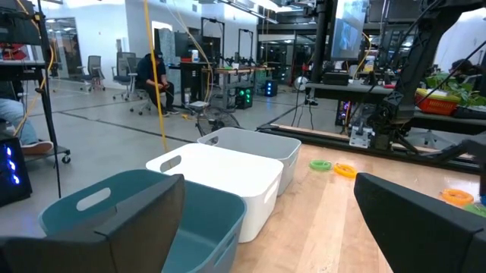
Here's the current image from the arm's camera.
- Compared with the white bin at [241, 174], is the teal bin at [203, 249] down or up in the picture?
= down
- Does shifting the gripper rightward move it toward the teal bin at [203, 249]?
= No
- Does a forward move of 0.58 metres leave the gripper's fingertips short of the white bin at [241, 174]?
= No
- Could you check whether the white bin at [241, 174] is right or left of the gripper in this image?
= left
